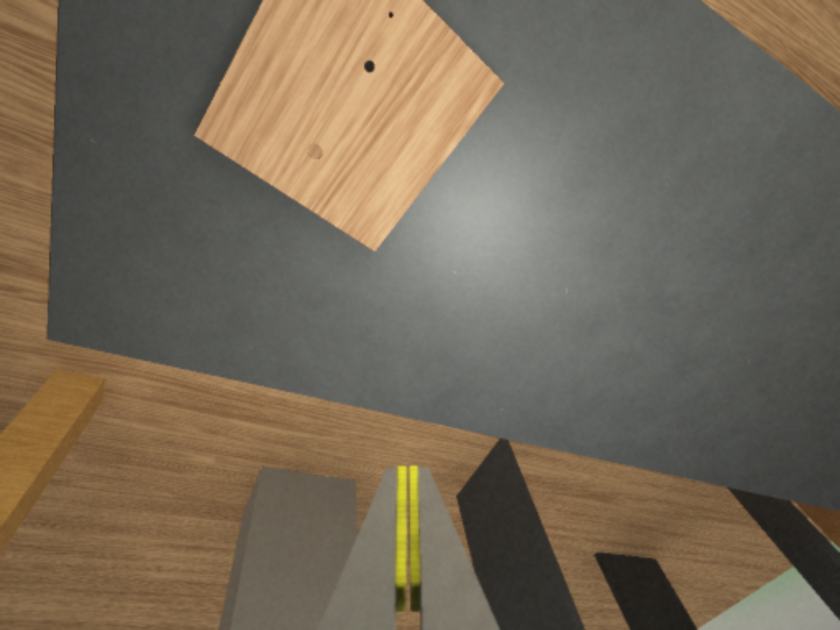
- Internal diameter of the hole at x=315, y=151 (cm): 1.3
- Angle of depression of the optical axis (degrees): 56
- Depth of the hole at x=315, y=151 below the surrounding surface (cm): 0.4
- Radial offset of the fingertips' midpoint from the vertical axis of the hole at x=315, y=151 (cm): 4.6
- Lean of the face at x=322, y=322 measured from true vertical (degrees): 90
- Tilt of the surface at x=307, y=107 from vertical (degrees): 90
